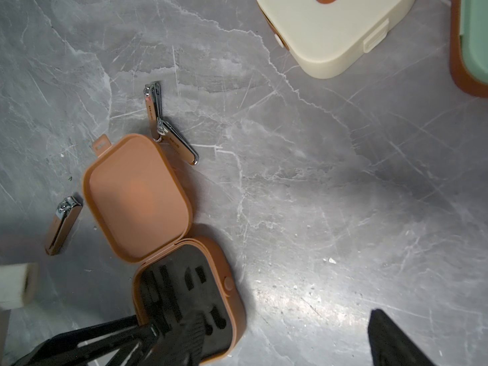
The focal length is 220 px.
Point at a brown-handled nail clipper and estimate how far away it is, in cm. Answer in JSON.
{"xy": [161, 129], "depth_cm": 23.6}
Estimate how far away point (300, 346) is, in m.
0.202
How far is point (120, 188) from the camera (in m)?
0.238
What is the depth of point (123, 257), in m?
0.237
